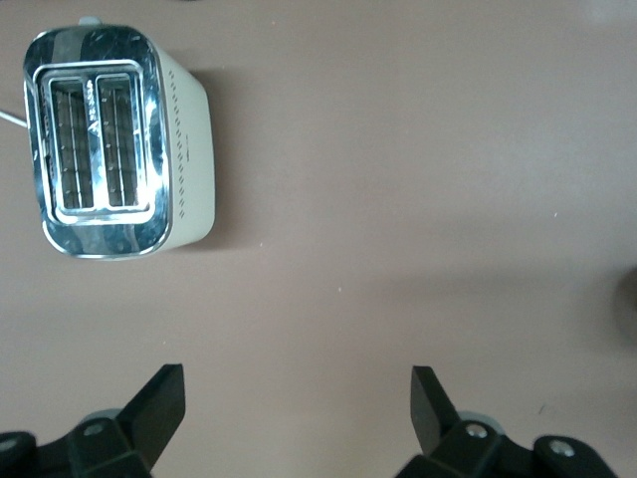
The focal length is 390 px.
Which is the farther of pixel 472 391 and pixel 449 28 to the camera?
pixel 472 391

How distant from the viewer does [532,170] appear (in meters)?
0.567

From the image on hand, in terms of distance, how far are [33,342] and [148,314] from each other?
0.201 m

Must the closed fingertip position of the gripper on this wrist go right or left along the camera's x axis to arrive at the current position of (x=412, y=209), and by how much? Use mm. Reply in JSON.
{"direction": "right", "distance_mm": 147}

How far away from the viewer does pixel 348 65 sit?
1.844 feet

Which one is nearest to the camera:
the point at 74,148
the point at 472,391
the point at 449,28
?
the point at 74,148

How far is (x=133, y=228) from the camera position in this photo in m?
0.418

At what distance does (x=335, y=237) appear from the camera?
0.588 meters

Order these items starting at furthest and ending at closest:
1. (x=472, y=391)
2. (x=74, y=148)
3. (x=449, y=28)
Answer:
(x=472, y=391) → (x=449, y=28) → (x=74, y=148)

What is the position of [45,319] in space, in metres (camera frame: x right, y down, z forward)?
(-0.448, 0.123, 0.619)

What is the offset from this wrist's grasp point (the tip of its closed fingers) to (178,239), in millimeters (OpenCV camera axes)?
(-164, -67, 306)

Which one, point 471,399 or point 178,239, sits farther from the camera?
point 471,399

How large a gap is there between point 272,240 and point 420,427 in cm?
47.7

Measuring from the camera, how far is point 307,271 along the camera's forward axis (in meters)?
0.595

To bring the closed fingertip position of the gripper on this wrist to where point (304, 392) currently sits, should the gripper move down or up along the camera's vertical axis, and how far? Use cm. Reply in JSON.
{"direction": "down", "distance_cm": 17.7}

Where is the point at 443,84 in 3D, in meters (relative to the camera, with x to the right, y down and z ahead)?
(0.178, -0.232, 0.560)

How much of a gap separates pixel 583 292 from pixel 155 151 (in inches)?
24.63

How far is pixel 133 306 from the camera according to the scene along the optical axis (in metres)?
0.612

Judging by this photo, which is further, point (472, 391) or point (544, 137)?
point (472, 391)

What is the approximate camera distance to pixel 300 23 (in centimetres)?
55.9

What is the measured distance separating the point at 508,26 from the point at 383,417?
617 mm

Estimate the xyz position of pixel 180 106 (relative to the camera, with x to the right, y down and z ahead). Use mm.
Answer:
(-164, -160, 448)

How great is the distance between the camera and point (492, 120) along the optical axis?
0.562 meters

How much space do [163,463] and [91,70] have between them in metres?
0.597

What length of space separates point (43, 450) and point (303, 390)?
541mm

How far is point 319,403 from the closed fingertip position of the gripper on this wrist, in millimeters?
492

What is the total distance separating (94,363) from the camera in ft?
2.048
